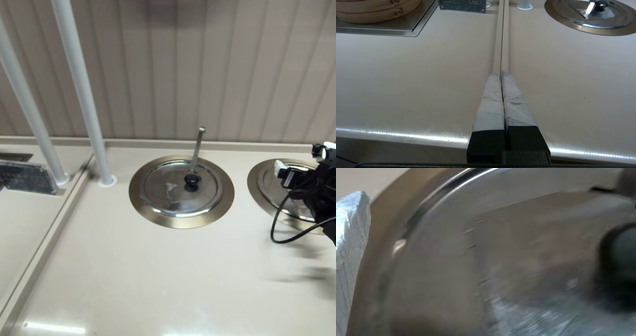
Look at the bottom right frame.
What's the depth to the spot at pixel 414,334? around 18.6 cm
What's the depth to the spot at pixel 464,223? around 22.4 cm
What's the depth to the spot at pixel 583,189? around 23.0 cm
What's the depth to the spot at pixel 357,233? around 10.7 cm
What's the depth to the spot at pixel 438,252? around 21.2 cm
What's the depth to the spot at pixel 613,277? around 18.6 cm
